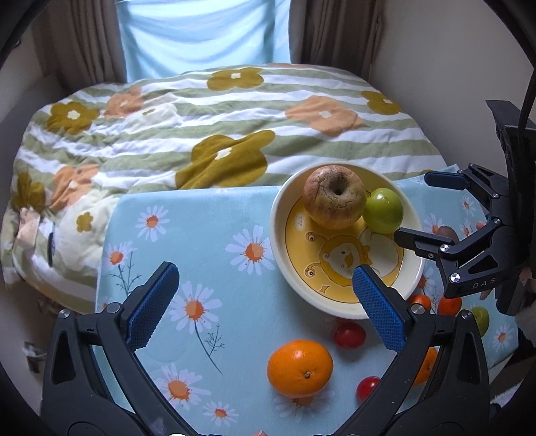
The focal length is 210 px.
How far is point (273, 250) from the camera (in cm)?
19.8
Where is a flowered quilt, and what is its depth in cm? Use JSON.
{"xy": [218, 134], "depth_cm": 62.5}
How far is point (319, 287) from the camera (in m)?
0.204
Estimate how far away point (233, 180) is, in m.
0.512
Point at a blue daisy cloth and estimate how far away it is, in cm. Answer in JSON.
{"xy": [208, 241], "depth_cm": 23.9}
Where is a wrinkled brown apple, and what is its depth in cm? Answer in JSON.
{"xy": [333, 198], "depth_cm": 20.0}
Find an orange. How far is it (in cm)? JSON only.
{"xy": [300, 367], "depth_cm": 12.8}
